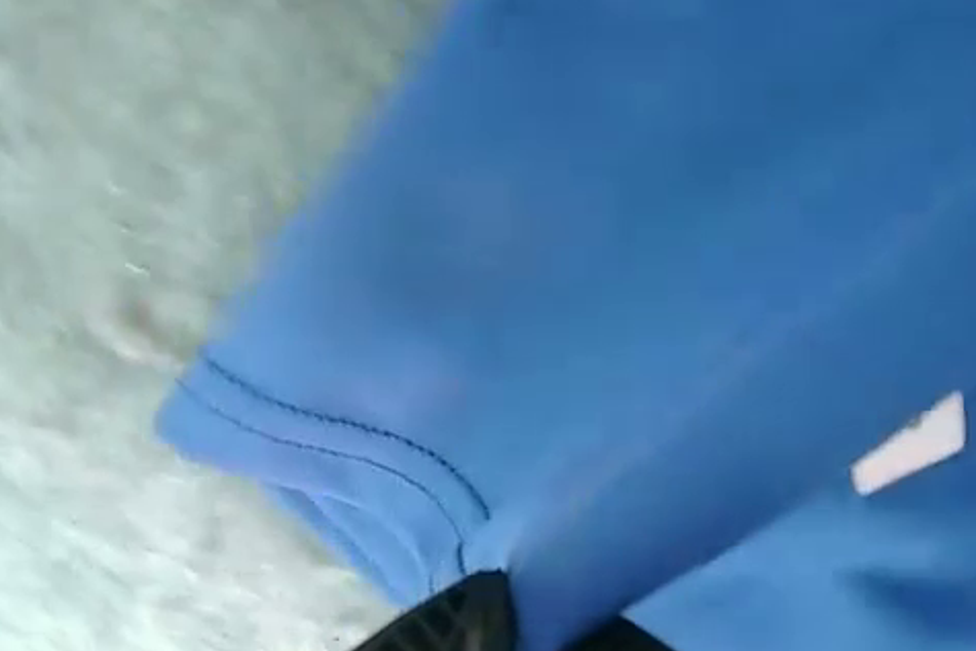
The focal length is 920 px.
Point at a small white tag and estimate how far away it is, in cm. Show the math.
Location: (931, 438)
Opposite edges: (857, 491), (965, 416)
Size in pixels = sqrt((965 - 857)**2 + (491 - 416)**2) = 131 px
Physical size ~ 2.2 cm
Depth = focal length * physical size / size in pixels = 920 * 2.2 / 131 = 15.5 cm
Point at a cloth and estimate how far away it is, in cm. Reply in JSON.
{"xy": [685, 216], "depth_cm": 15.3}
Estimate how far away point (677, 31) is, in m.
0.150
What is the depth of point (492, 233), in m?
0.158
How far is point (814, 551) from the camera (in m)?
0.172
